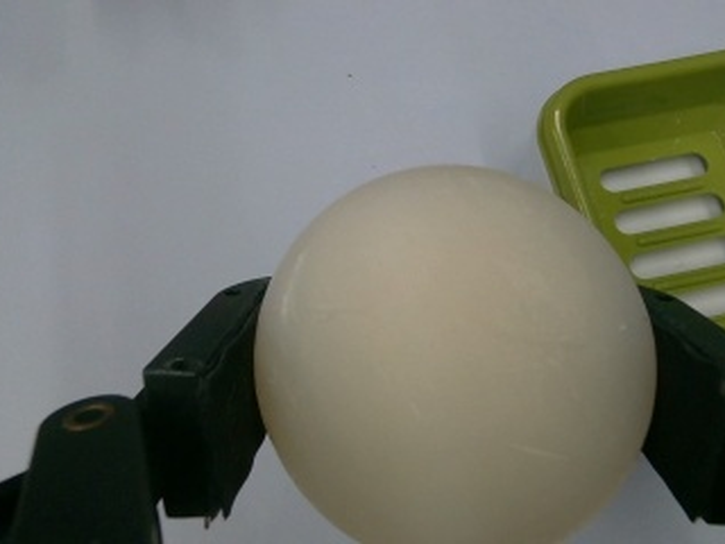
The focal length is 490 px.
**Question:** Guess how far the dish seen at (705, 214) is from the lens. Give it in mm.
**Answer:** 176 mm

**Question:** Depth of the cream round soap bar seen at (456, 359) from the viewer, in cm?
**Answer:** 6.9 cm

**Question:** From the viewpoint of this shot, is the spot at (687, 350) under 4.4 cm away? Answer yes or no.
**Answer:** No

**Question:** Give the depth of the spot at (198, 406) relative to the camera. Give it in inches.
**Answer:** 2.6 in

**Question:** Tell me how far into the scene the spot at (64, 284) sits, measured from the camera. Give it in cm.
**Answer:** 19.7 cm

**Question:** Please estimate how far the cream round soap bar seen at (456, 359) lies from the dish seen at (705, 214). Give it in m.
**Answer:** 0.161 m

